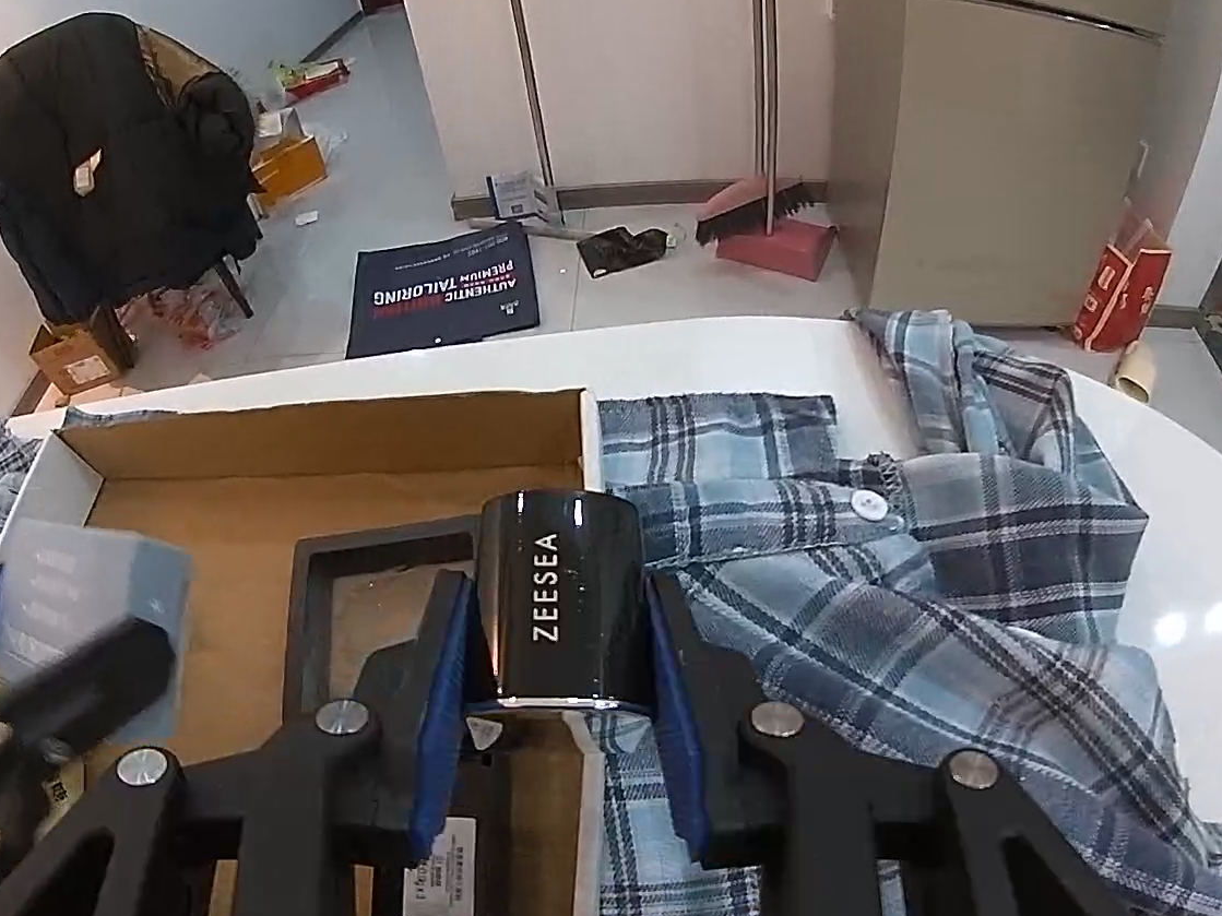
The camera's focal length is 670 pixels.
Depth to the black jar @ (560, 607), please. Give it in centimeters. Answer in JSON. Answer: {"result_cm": 10.7}
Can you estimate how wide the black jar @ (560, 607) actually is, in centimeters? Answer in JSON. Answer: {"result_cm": 2.8}
